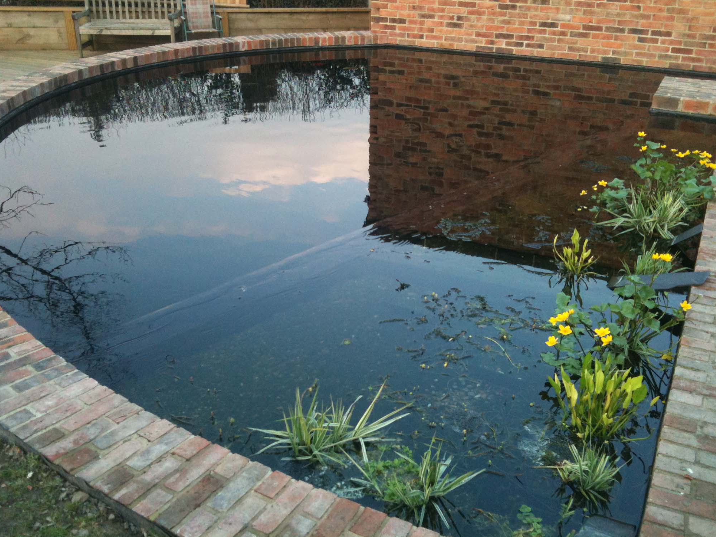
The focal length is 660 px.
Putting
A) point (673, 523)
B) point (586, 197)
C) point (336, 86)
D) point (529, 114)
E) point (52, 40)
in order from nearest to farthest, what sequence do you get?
1. point (673, 523)
2. point (586, 197)
3. point (529, 114)
4. point (336, 86)
5. point (52, 40)

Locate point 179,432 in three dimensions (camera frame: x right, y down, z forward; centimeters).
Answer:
(-68, 63, 250)

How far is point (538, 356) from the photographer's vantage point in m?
3.28

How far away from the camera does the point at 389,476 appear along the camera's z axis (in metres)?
2.55

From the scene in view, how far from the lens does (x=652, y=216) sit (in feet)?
14.6

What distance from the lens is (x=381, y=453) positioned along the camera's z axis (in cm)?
266

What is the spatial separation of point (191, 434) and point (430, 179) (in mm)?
3414

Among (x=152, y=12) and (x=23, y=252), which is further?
(x=152, y=12)

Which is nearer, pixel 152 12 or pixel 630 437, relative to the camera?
pixel 630 437

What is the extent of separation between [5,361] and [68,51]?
27.5 feet

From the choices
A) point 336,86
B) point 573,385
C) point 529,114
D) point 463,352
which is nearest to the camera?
point 573,385

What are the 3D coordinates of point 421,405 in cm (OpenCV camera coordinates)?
(28, 61, 292)

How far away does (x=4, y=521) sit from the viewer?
85.5 inches

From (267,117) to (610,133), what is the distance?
3.52 m

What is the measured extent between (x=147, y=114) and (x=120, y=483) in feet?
18.1

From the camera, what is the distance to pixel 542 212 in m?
4.88

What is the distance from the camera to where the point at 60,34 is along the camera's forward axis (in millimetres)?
9914

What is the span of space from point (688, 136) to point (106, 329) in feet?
18.4

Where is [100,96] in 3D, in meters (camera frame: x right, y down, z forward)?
(-2.92, -1.95, 7.47)

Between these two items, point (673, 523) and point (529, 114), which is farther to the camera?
point (529, 114)

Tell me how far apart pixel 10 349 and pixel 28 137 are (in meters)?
3.95

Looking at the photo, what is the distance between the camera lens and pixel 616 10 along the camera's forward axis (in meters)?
8.98

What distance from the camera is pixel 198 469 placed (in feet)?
7.57
